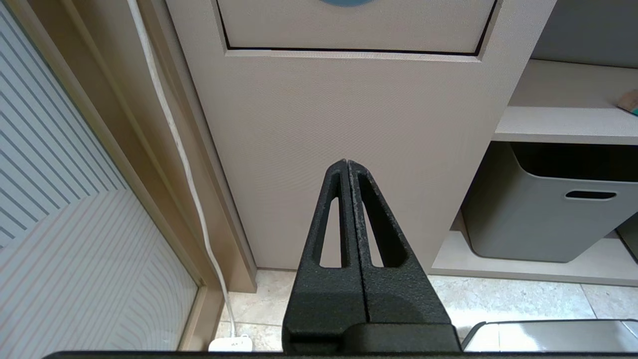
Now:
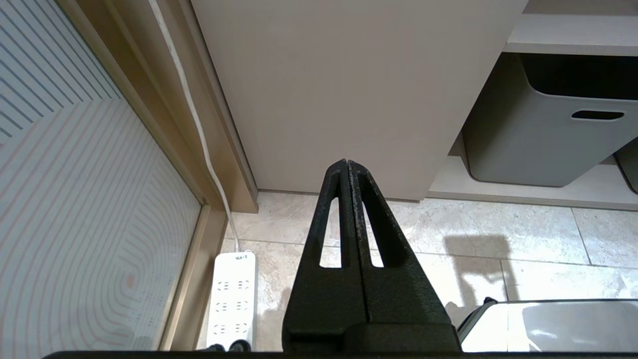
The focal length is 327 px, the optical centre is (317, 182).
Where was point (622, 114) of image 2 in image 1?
[614, 194]
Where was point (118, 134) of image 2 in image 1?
[120, 223]
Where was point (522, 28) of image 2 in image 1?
[507, 119]
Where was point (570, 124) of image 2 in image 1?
[565, 203]
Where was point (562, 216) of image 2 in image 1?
[572, 293]
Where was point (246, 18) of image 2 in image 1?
[250, 114]
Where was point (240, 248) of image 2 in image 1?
[236, 332]
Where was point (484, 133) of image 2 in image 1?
[482, 210]
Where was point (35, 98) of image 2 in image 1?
[43, 197]
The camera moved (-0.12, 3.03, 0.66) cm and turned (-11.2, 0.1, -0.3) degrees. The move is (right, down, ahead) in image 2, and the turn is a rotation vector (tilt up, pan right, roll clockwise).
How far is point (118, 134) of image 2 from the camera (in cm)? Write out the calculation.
Match in image 1: (120, 223)
Lens distortion: small
With the camera's turn undone = (120, 223) rotated by (11.2, -0.1, 0.3) degrees = (120, 158)
Shift in y = 158 − 134 = 24 px
Pixels from centre = 158 − 182 = -24 px
Depth = (focal length × move down − pixels from centre × move ahead) ÷ shift = (327 × 3.03 − (-24) × 0.66) ÷ 24 = (990.81 − (-15.84)) ÷ 24 = 1006.65 ÷ 24 = 41.9 cm
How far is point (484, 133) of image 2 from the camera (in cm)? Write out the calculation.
Match in image 1: (482, 210)
Lens distortion: small
With the camera's turn undone = (482, 210) rotated by (11.2, -0.1, 0.3) degrees = (482, 147)
Shift in y = 147 − 133 = 14 px
Pixels from centre = 147 − 182 = -35 px
Depth = (focal length × move down − pixels from centre × move ahead) ÷ shift = (327 × 3.03 − (-35) × 0.66) ÷ 14 = (990.81 − (-23.1)) ÷ 14 = 1013.91 ÷ 14 = 72.4 cm
